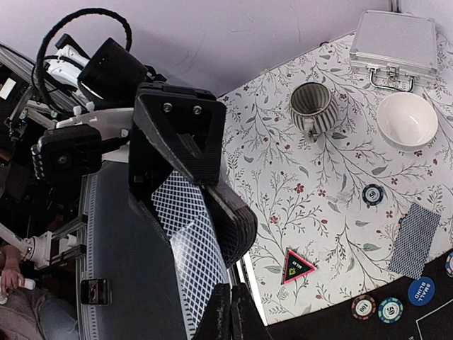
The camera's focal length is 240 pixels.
Which side of the striped mug would you tap to send it away from the middle of the picture, right or left? Answer: left
Suppose a sheet of paper hides the photo's right half. Would most of the striped mug be hidden? Answer: yes
Calling sorted(objects, key=lambda o: o.y) on pixel coordinates with y pointing down, which is last, the chip located at (364, 304) or the striped mug? Answer: the chip
Would the chip located at (364, 304) need a longer hook than the striped mug to pull it in to the camera? Answer: no
If the chip located at (364, 304) and the striped mug were lined up directly in front of the lens without changing how far each is from it, which would be at least partly hidden, the striped mug or the chip located at (364, 304)? Answer: the striped mug
